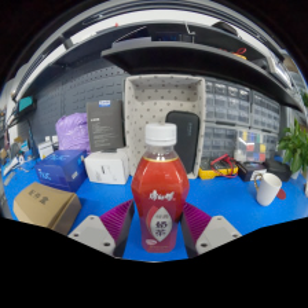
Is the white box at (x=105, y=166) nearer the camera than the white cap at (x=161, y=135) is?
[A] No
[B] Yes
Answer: A
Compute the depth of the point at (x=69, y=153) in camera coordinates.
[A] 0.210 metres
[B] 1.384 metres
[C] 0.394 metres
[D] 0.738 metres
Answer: C
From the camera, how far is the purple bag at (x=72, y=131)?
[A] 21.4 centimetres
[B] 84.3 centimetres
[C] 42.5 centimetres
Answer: C
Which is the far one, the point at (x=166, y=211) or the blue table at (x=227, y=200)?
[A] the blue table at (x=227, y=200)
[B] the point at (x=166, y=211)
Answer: A
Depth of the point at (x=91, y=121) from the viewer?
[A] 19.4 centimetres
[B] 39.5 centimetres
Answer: B
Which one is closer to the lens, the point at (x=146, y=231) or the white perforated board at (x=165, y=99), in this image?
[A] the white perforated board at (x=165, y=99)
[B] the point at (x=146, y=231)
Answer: B
